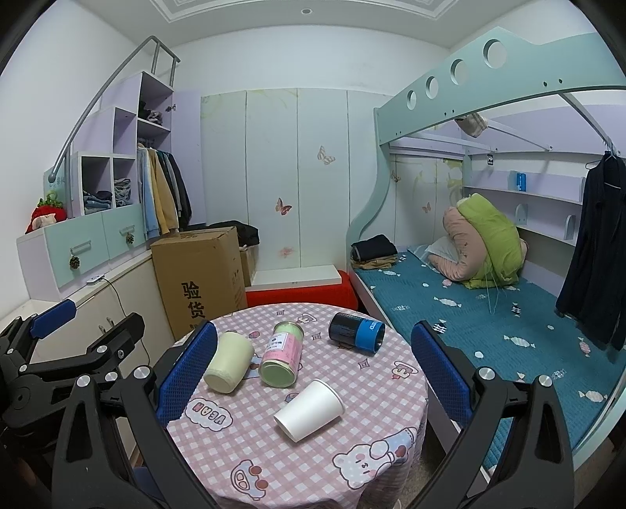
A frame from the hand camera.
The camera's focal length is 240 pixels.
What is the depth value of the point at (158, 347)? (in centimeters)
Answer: 108.2 centimeters from the camera.
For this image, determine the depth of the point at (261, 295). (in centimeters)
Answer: Close to 157.9 centimeters.
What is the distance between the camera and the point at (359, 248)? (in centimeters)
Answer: About 173.9 centimeters from the camera.
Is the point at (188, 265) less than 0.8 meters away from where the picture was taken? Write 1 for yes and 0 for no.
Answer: 0
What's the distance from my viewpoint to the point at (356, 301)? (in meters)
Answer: Around 1.675 meters.
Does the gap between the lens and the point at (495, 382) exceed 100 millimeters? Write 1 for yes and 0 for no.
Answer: 0
